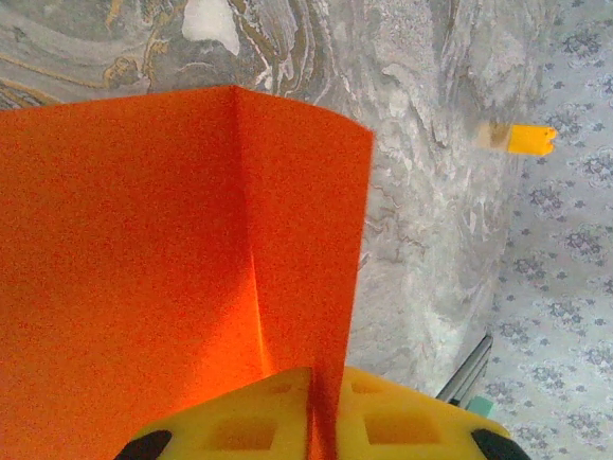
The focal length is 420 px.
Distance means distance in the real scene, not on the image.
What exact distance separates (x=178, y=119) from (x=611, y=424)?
0.791 meters

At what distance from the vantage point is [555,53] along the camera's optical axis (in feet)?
1.999

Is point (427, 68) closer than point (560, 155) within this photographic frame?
Yes

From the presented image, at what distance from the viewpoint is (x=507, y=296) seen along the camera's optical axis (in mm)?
691

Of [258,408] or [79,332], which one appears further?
[79,332]

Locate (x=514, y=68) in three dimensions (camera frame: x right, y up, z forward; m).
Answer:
(0.215, 0.167, 0.423)

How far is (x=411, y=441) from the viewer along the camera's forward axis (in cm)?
7.2

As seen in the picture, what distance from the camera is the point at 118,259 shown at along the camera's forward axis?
0.106 m

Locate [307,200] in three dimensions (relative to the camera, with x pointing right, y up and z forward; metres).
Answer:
(0.000, 0.005, 0.078)

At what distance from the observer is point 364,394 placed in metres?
0.075

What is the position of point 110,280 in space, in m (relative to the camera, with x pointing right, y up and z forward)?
(-0.050, -0.013, 0.106)

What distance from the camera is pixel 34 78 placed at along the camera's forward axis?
8.8 centimetres

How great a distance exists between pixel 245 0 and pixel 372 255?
0.508 ft

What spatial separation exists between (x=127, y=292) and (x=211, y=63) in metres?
0.070

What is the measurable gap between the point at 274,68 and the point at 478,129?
0.276 m

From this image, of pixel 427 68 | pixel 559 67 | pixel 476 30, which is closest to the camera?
pixel 427 68

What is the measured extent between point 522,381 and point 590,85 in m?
0.480

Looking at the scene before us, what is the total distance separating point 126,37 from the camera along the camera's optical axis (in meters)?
0.102

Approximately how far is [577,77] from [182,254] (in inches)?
26.95

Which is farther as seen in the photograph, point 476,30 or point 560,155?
point 560,155

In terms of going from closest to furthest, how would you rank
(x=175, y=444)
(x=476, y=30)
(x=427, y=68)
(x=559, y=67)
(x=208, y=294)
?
(x=175, y=444)
(x=208, y=294)
(x=427, y=68)
(x=476, y=30)
(x=559, y=67)

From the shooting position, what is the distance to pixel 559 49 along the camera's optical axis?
0.606 m

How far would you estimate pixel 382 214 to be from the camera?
242mm
